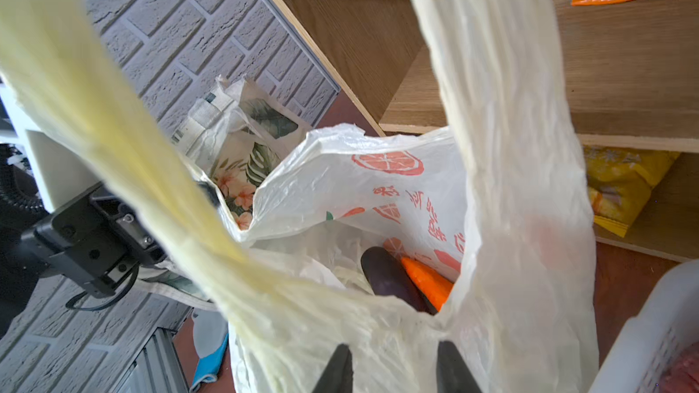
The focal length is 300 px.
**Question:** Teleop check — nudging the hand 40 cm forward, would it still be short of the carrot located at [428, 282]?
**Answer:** No

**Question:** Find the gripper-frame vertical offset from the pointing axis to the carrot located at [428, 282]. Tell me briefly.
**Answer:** Move the gripper 15.4 cm down.

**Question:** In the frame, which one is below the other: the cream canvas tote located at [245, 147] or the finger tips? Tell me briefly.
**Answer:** The finger tips appear below the cream canvas tote located at [245, 147] in the frame.

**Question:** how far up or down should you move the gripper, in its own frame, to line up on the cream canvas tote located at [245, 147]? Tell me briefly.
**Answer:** Go 3.2 cm down.

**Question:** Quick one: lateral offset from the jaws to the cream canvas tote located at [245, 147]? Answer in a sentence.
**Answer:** The left/right displacement of the cream canvas tote located at [245, 147] relative to the tool tip is 17.4 cm to the left.

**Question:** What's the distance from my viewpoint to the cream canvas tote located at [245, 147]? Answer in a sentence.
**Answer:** The depth of the cream canvas tote located at [245, 147] is 35.9 cm.

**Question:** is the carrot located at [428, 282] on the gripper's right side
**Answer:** Yes

